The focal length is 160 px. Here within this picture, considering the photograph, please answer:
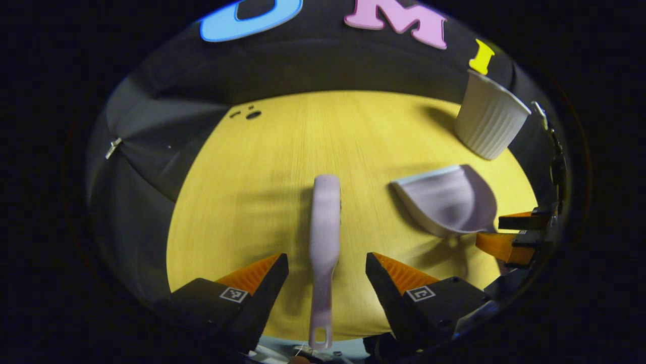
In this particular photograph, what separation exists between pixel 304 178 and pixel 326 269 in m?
0.187

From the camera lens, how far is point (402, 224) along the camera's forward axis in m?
0.223

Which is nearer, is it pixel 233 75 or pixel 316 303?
pixel 316 303

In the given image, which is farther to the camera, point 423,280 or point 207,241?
point 207,241

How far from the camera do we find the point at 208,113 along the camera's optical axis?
46.2cm

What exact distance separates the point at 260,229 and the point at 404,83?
0.692 meters

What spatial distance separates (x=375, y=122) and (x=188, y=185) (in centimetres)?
51.2

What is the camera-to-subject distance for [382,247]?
206mm

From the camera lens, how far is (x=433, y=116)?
39.9 centimetres

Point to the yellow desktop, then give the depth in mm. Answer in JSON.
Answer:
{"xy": [241, 202], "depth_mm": 266}

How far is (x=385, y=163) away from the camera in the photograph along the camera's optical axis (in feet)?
0.960

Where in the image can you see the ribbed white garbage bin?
(489, 126)

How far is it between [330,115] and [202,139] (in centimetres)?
44.0

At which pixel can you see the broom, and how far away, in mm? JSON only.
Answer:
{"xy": [324, 222], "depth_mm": 173}

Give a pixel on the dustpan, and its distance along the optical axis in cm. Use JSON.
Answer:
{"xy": [446, 199], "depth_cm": 23.1}

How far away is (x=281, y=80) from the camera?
44.3cm

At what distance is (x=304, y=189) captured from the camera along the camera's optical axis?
0.895 feet

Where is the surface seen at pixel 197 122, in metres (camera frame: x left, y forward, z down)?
(0.483, 0.439, -0.271)

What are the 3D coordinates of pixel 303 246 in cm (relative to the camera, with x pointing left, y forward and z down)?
(2.9, 21.7, 10.2)

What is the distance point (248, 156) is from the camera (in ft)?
1.094
